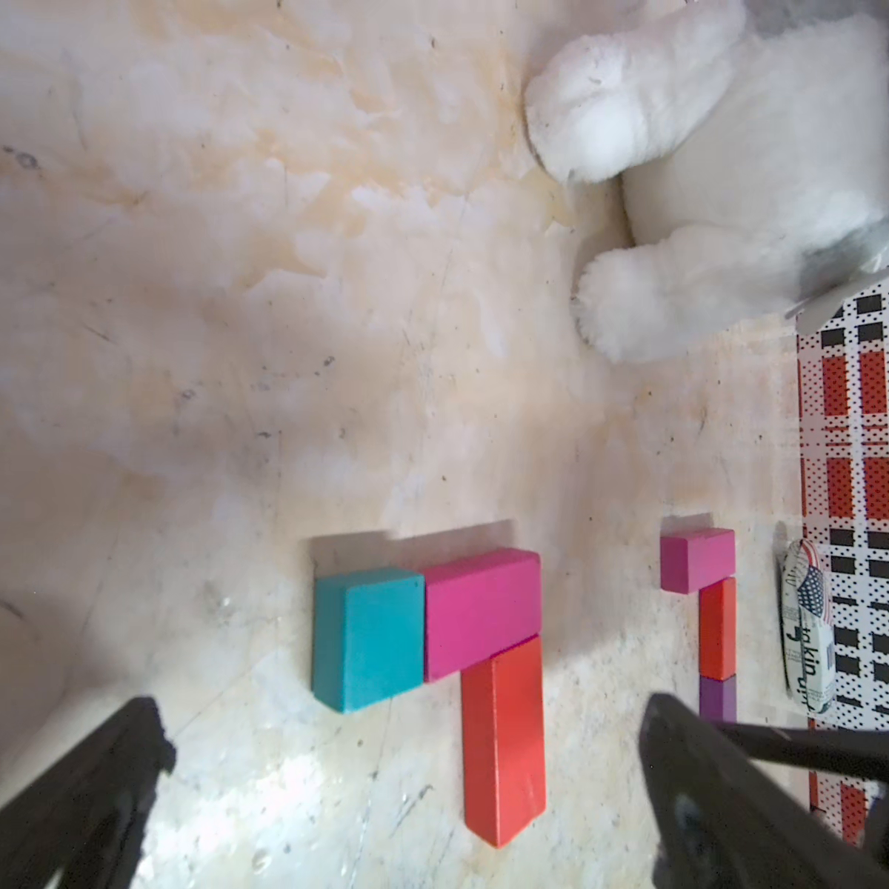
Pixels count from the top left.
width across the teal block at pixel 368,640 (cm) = 3
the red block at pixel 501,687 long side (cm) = 6
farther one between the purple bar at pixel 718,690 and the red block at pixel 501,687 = purple bar
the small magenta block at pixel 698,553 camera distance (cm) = 29
